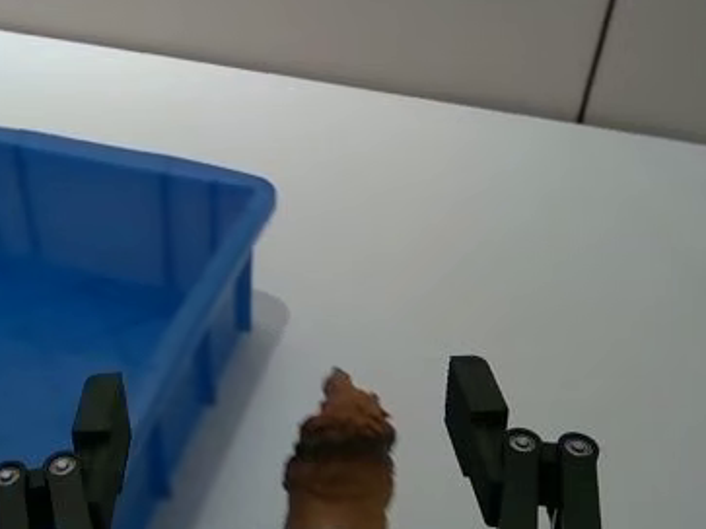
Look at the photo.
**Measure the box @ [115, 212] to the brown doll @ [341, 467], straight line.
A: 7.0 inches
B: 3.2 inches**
A

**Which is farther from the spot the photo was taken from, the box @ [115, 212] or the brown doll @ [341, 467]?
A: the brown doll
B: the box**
B

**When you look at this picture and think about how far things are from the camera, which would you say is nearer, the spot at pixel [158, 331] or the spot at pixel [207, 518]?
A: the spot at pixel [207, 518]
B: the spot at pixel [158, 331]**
A

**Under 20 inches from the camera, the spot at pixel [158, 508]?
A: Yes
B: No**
A

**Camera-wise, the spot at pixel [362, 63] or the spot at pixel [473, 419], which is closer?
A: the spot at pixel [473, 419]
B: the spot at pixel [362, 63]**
A

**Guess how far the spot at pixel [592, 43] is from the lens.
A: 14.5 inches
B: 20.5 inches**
B

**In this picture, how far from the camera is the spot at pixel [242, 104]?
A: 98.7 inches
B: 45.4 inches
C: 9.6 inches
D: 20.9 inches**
D

